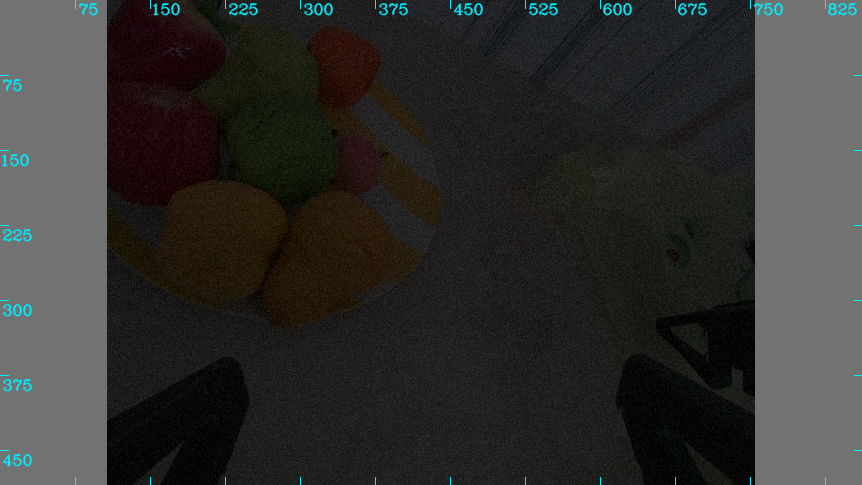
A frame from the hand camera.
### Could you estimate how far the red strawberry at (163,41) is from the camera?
approximately 24.1 centimetres

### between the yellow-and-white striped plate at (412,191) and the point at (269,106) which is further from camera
the yellow-and-white striped plate at (412,191)

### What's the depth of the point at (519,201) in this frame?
approximately 40.8 centimetres

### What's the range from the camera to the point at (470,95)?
approximately 44.9 centimetres

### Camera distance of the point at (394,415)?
approximately 25.5 centimetres

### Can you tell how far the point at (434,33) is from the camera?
approximately 47.1 centimetres

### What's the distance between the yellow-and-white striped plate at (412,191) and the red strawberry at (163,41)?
approximately 19.6 centimetres

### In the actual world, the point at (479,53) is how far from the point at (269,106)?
approximately 35.0 centimetres

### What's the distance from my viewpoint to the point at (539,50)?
approximately 50.0 centimetres

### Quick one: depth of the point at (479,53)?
approximately 49.9 centimetres

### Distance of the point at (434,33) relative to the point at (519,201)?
approximately 23.5 centimetres

